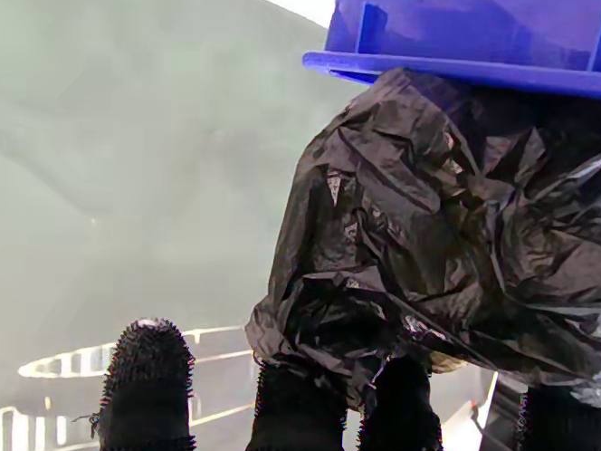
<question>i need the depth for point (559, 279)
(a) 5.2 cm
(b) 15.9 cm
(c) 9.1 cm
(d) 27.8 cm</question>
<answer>(c) 9.1 cm</answer>
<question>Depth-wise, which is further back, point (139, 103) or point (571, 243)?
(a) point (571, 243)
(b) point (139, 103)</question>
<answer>(b) point (139, 103)</answer>
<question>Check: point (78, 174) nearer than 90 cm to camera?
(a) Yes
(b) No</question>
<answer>(a) Yes</answer>
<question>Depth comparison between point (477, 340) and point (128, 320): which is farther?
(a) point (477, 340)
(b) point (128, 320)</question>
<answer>(b) point (128, 320)</answer>
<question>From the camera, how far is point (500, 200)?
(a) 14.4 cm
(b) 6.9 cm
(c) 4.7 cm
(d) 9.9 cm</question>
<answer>(d) 9.9 cm</answer>
